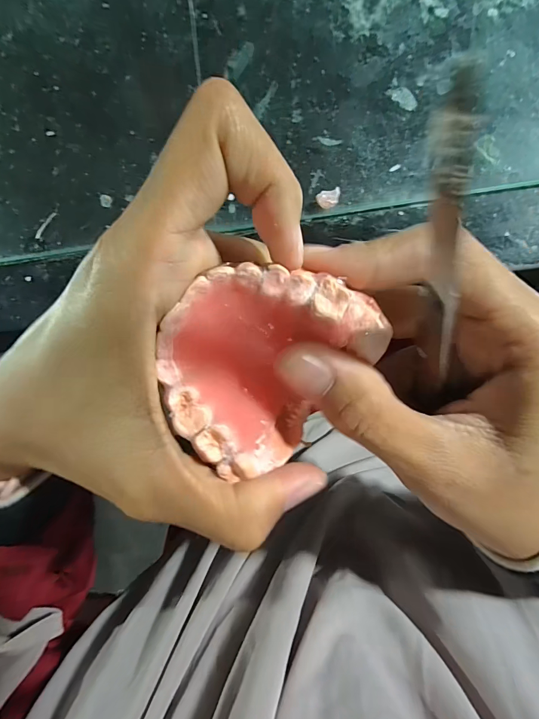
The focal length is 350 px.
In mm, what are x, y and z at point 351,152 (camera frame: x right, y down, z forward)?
(35, -87, 148)

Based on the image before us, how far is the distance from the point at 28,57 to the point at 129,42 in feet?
0.164

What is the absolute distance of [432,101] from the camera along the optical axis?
0.464 ft

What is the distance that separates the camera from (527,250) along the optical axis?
141mm

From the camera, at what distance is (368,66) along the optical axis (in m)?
0.141

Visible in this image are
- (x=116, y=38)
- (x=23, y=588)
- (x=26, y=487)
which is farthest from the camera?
(x=23, y=588)

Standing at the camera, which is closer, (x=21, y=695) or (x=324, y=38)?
(x=324, y=38)

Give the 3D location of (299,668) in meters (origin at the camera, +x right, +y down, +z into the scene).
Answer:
(0.012, 0.123, 0.140)

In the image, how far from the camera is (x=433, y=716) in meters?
0.133

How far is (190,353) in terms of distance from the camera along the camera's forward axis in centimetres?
9.7

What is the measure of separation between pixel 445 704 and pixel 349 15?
0.883ft

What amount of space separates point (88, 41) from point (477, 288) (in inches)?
7.70

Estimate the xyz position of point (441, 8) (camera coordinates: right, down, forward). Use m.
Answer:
(0.067, -0.136, 0.136)

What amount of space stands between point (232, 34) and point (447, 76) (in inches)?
3.58

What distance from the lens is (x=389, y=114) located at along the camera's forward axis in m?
0.144

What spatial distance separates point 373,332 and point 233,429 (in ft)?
0.156

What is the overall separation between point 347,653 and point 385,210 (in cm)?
18.6

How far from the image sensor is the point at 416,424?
0.322 ft

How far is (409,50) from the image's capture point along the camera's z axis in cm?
13.9

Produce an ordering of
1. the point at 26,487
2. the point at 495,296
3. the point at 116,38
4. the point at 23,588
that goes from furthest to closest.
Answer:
the point at 23,588
the point at 116,38
the point at 26,487
the point at 495,296

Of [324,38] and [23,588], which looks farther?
[23,588]

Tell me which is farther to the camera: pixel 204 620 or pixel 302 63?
pixel 204 620

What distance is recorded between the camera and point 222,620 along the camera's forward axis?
0.172 metres
